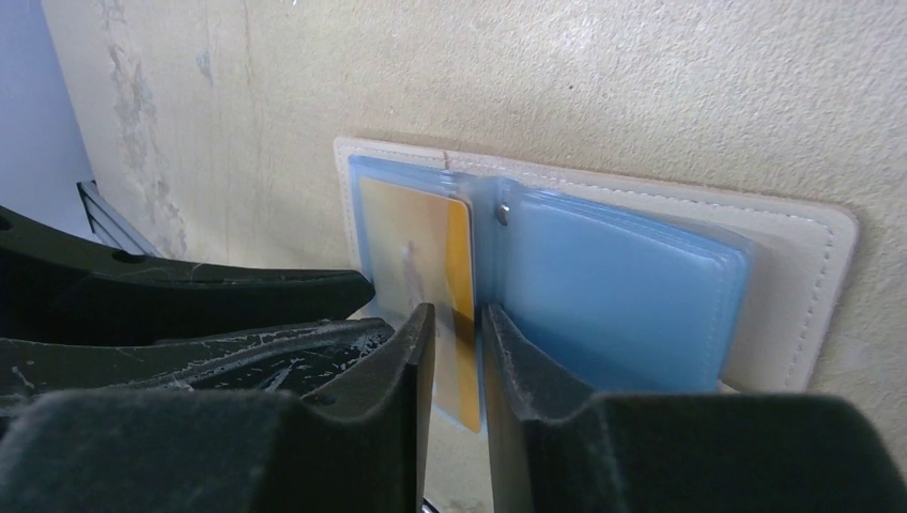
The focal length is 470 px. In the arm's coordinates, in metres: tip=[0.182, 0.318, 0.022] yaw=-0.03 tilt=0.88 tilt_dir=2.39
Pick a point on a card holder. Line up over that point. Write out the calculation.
Card holder: at (615, 282)
Where the gripper would land: (458, 310)
Offset right in the picture ≈ 0.049 m
Offset up in the picture ≈ 0.022 m
Picture right, in the arm's axes = (cos(yaw), sin(yaw)) = (cos(-0.03), sin(-0.03)) = (1.000, -0.030)
Picture up, in the arm's axes = (-sin(yaw), cos(yaw)) = (0.030, 1.000)
Move = offset right × picture right + offset up × picture up = 0.049 × (1.000, -0.030) + 0.022 × (0.030, 1.000) = (0.050, 0.021) m
Target = tip + move = (0.182, 0.318) + (0.050, 0.021) = (0.232, 0.339) m
Length of the move = √(0.050² + 0.021²) = 0.054 m
Lined up before moving (within 0.02 m)? 0.054 ≥ 0.02, so no
